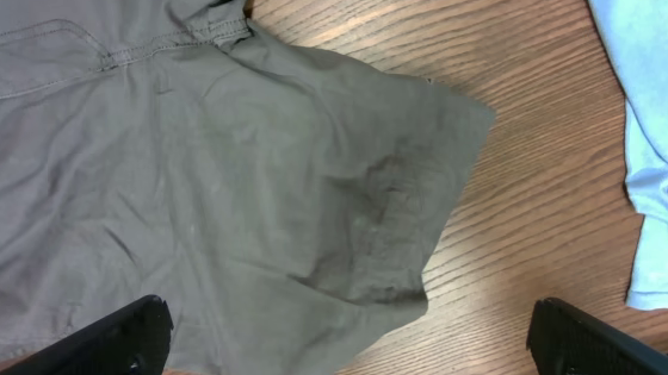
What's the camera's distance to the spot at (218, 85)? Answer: Around 30.9 centimetres.
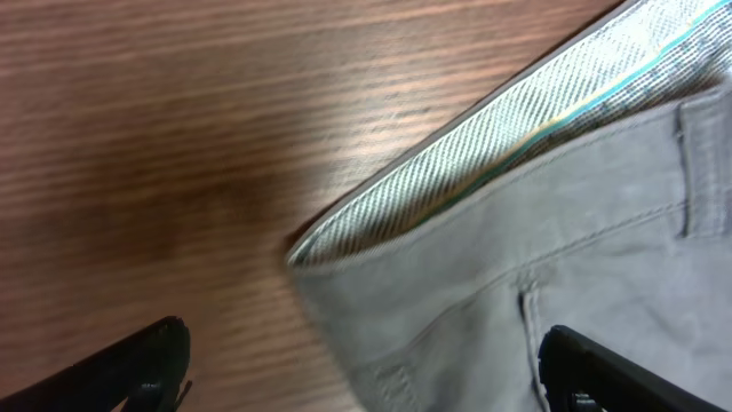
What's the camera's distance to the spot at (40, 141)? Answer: Around 11.2 centimetres.
